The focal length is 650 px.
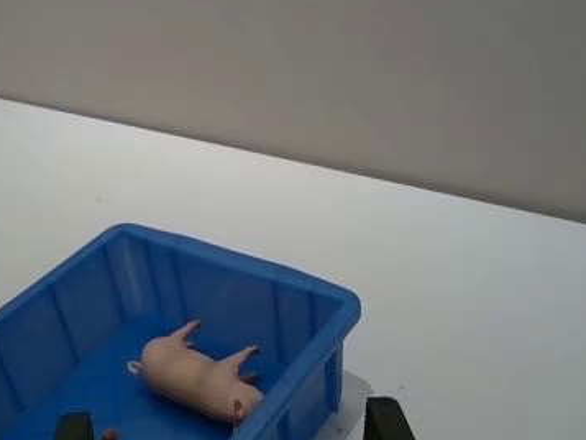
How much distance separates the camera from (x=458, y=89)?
1.697 ft

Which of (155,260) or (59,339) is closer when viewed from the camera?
(59,339)

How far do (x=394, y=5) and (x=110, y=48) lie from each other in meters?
0.325

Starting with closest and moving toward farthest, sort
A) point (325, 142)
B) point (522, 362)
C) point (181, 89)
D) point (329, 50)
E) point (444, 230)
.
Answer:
point (522, 362) < point (444, 230) < point (329, 50) < point (325, 142) < point (181, 89)

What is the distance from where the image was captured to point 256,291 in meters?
0.372

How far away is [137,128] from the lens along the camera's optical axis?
28.24 inches

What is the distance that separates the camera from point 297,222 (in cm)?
53.6

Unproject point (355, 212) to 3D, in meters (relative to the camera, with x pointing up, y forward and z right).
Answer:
(0.005, 0.543, 0.050)

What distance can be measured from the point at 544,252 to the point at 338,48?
0.228 m

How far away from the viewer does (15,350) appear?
0.353 meters

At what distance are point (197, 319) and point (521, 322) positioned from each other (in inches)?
8.07

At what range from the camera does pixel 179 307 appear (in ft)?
1.368

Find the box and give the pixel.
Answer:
(230, 250)

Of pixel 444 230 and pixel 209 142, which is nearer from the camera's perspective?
pixel 444 230

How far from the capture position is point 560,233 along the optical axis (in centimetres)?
50.0

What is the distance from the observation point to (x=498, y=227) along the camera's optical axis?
20.15 inches

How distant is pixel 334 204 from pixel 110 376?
24.7 cm

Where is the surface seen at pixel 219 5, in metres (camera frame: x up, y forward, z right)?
(0.193, 0.591, -0.068)
